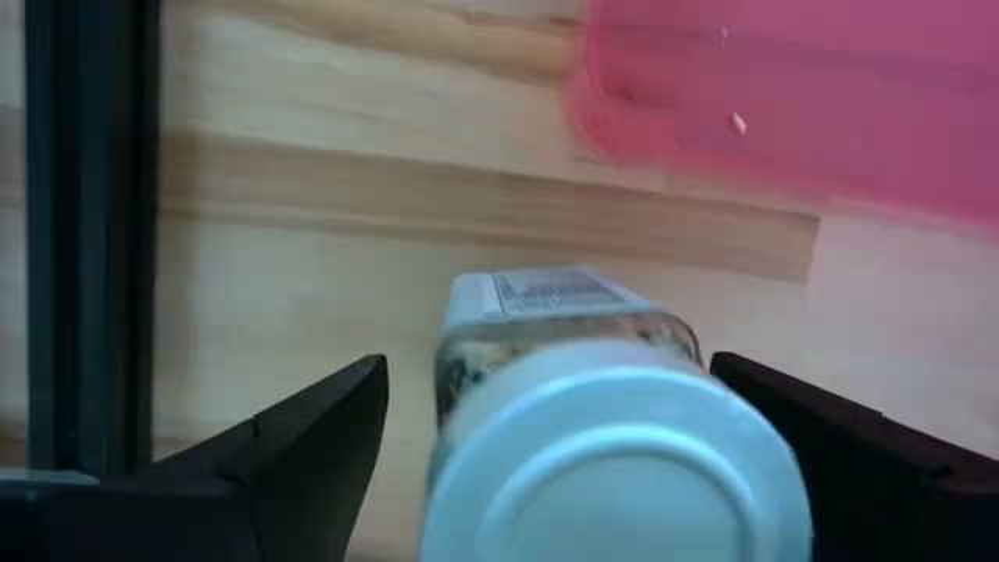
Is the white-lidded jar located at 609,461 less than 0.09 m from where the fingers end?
yes
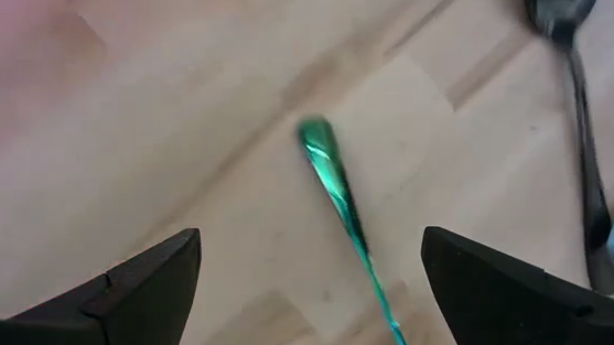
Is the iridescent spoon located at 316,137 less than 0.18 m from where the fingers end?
yes
